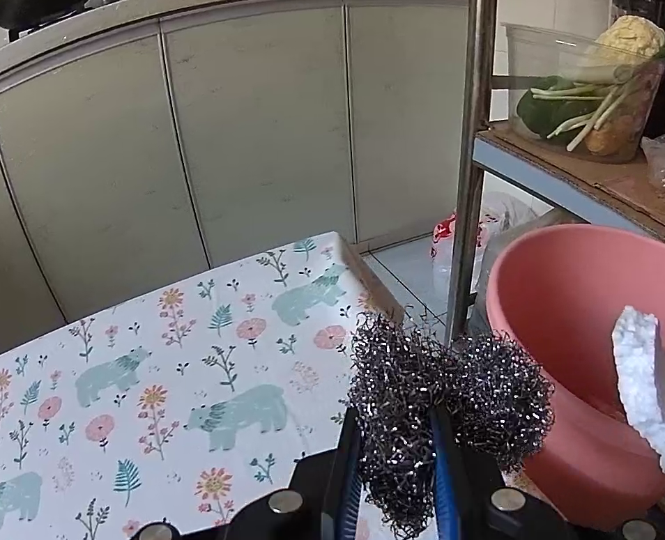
pixel <495, 298> depth (from camera) ... 24.8 centimetres
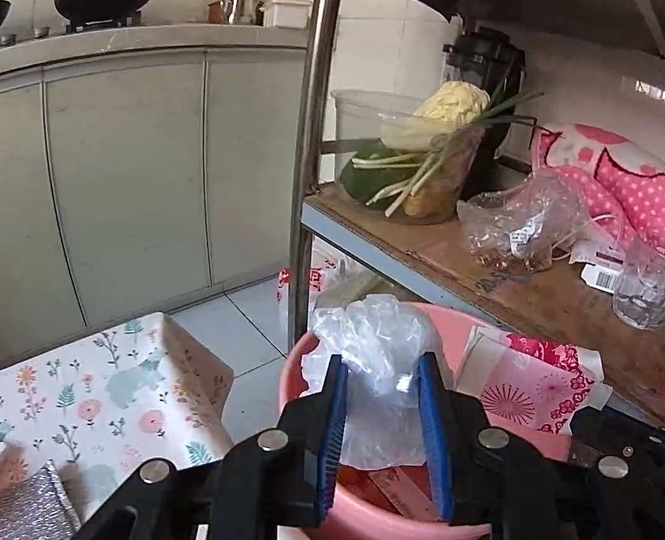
pixel <276, 279> depth (from camera) ... 129.8 centimetres
